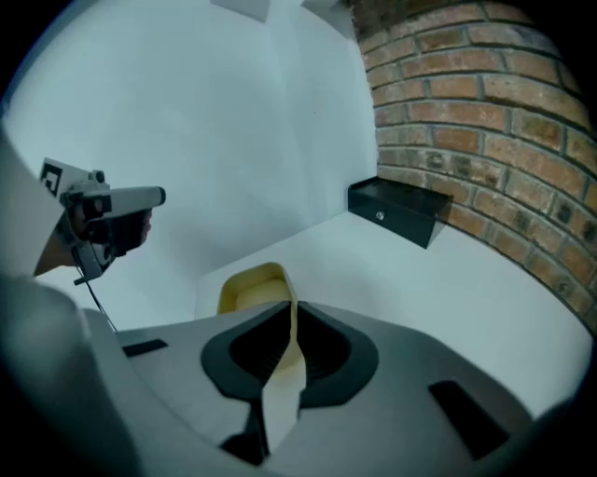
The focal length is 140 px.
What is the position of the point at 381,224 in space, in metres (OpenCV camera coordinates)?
(0.204, -0.029, 0.313)

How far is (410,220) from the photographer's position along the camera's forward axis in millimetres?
239

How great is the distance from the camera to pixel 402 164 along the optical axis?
1.039ft

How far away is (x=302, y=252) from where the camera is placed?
1.030ft

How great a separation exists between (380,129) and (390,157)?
0.090 meters

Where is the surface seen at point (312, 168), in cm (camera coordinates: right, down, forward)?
(3.9, -17.9, 34.9)

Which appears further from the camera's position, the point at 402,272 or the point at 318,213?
the point at 318,213

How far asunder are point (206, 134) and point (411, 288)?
1.592 feet

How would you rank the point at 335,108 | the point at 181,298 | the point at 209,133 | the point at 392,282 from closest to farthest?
the point at 392,282 < the point at 209,133 < the point at 335,108 < the point at 181,298

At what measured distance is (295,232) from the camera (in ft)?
1.330

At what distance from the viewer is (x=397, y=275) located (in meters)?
0.208

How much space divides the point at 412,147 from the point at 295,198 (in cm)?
34.4

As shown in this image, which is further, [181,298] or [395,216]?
[181,298]

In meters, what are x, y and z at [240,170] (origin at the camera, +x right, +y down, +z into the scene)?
(-0.132, -0.148, 0.291)

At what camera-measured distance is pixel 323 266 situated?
26.7 centimetres

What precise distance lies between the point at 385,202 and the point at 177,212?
48.7cm

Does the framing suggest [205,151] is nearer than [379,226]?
Yes

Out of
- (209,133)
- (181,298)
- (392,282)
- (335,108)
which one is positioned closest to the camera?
(392,282)

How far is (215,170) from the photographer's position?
273 mm

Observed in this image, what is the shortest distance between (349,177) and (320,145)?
129mm

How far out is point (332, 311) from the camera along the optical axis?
0.084m

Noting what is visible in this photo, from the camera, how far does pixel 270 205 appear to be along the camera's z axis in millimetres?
349
